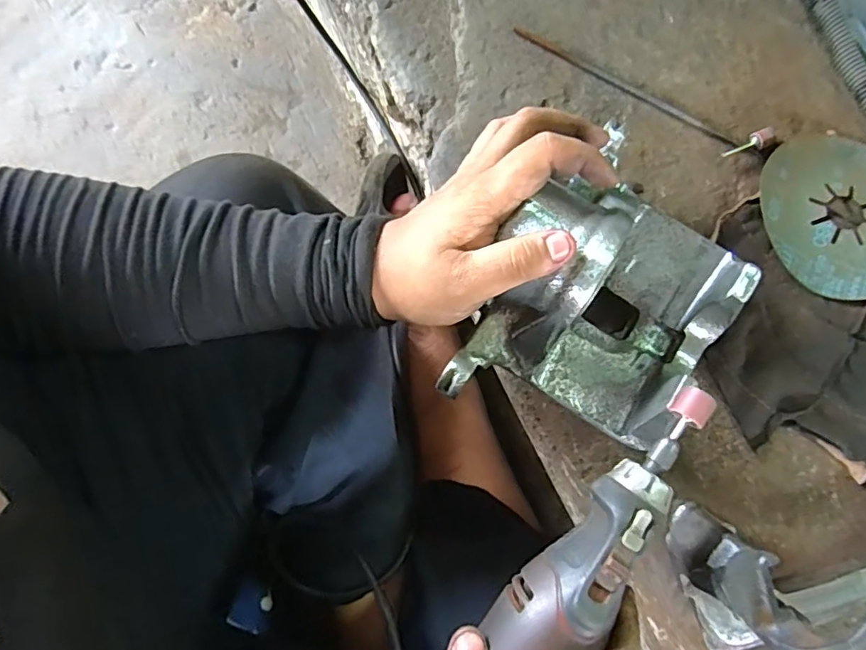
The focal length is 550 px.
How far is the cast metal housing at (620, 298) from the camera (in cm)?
28.7
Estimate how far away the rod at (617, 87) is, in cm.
36.2
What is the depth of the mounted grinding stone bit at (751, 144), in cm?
35.1
